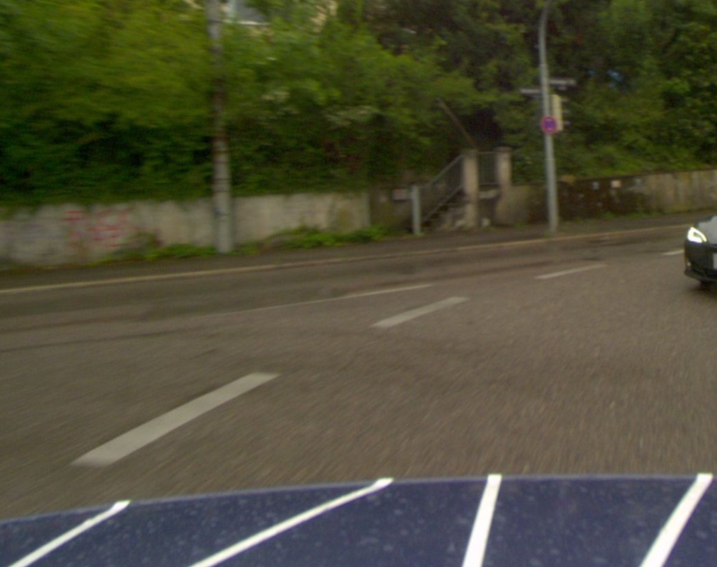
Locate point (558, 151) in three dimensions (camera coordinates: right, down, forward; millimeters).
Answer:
(5392, -3425, 15638)

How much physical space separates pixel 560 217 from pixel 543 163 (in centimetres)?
153

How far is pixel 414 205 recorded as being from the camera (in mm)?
14780

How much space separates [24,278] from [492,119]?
9826mm

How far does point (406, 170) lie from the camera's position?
15.9m

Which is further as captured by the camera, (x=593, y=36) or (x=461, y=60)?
(x=593, y=36)

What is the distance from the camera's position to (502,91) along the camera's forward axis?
1579cm

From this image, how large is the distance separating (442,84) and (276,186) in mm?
4528

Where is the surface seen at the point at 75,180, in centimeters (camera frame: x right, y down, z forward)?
(-497, -199, 1268)

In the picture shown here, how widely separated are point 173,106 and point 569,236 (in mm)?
9685

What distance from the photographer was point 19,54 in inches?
475

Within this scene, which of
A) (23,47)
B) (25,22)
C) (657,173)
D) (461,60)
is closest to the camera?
(25,22)

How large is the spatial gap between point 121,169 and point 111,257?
5.68ft

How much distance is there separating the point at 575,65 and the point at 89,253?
12635mm

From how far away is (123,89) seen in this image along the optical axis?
38.8 feet

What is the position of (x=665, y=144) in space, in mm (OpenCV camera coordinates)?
(9061, -3930, 16539)

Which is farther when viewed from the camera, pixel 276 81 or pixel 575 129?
pixel 575 129

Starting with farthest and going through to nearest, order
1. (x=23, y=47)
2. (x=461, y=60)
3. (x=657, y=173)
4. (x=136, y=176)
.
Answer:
(x=657, y=173) > (x=461, y=60) > (x=136, y=176) > (x=23, y=47)

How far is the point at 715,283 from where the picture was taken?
664 centimetres

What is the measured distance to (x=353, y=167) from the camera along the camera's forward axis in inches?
551

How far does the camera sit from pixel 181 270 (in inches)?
501

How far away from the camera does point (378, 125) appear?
14694 millimetres

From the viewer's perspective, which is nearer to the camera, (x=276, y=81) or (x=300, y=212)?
(x=276, y=81)
